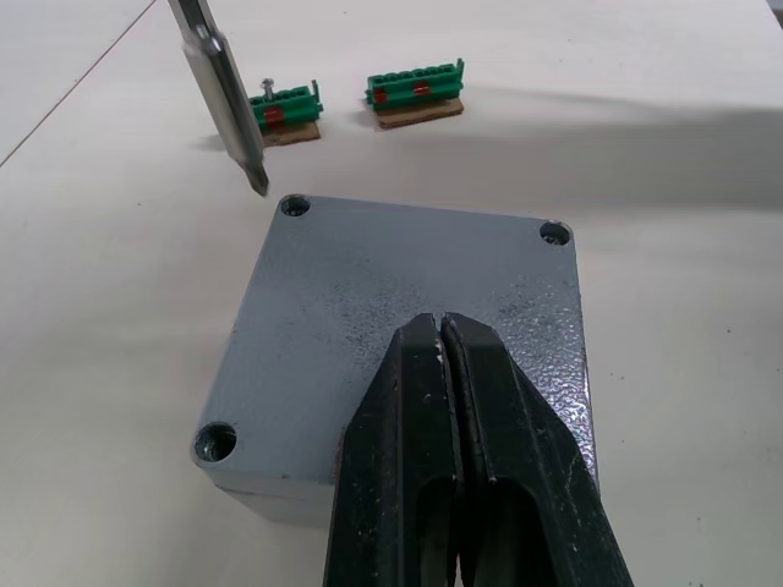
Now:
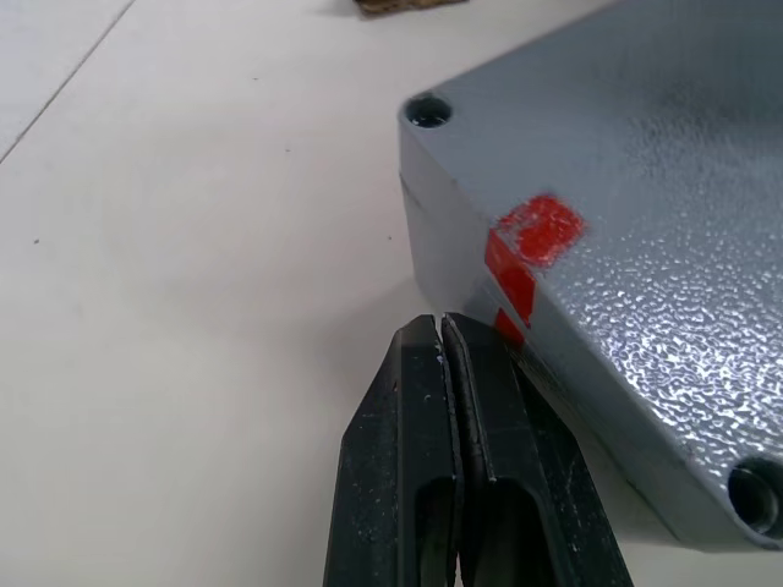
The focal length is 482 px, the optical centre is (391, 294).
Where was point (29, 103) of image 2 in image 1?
out of view
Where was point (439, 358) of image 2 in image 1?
on the gripper
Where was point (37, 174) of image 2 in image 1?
out of view
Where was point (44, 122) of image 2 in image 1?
out of view
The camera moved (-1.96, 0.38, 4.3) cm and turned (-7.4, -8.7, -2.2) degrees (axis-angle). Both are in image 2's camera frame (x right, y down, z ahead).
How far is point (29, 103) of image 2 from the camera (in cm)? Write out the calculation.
In image 1: out of view, so can't triangulate
Depth by eye ≈ 19.3 cm
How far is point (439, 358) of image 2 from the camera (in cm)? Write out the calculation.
In image 1: it moves with the camera, so can't triangulate
Depth by eye ≈ 7.5 cm
